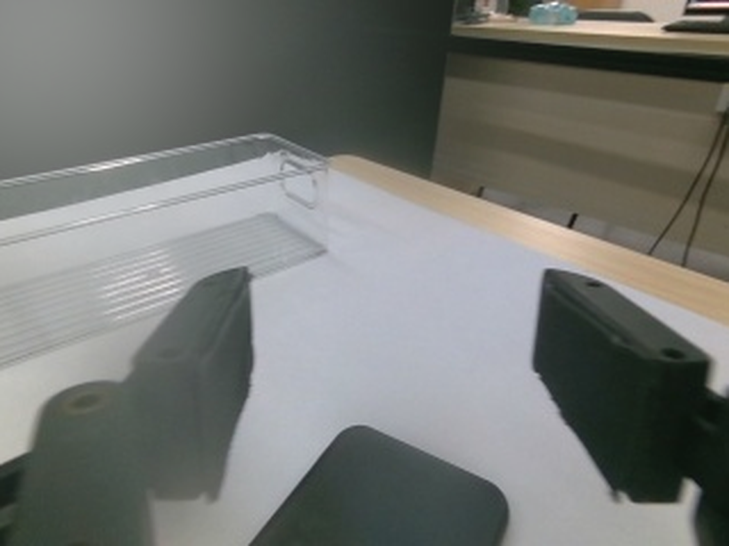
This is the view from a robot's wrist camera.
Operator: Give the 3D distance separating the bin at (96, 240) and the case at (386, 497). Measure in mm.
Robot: 211
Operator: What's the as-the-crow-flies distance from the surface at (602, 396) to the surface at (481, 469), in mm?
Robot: 153
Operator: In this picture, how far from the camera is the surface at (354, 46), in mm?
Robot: 1079
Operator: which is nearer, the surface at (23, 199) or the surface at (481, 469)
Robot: surface at (481, 469)
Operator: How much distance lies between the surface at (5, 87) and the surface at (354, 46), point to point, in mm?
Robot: 689
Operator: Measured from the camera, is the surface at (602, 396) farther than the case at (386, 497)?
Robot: No
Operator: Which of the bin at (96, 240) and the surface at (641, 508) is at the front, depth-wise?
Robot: surface at (641, 508)
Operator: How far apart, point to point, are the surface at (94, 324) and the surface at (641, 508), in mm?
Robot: 309
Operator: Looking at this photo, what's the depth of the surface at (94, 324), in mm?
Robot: 307
